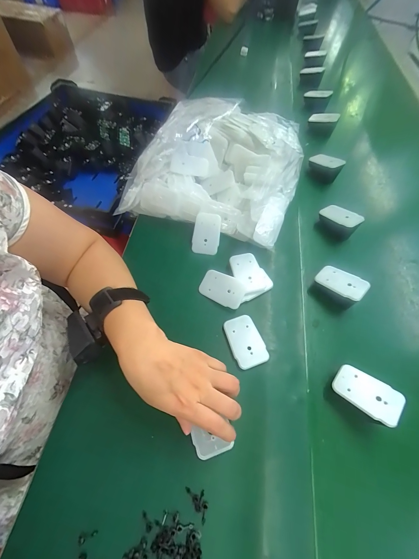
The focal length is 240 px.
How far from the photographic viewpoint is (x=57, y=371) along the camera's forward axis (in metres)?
0.35

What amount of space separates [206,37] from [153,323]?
1.16 meters

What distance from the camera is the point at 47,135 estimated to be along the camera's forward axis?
2.277 ft

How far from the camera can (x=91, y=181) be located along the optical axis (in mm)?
712

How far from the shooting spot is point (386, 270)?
41.2cm

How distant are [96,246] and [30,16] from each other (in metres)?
2.06

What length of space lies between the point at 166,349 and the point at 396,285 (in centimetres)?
39.0

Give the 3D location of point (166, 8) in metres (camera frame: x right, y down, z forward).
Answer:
(-0.159, -0.995, 0.871)

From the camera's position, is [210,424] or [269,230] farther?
[269,230]

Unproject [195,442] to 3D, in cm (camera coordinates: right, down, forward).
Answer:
(-1.7, 18.7, 27.2)

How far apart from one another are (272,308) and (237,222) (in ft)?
0.51

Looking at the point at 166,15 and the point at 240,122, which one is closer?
the point at 240,122

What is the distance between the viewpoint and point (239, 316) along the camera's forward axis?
344 mm

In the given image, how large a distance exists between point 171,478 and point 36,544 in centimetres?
13.1

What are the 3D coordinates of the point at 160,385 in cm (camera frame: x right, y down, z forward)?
(-4.9, 10.7, 23.8)

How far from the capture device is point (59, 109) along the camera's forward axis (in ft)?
2.44

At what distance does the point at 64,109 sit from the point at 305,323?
93.6cm

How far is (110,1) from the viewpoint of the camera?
1.62 meters

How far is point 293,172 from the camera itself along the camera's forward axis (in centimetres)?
41.2

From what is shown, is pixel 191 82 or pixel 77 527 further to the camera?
pixel 191 82

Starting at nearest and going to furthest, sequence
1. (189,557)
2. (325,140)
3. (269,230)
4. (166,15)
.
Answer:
1. (189,557)
2. (269,230)
3. (325,140)
4. (166,15)

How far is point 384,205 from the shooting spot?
48.2 centimetres

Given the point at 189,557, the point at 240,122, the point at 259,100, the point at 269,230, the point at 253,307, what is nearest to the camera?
the point at 189,557
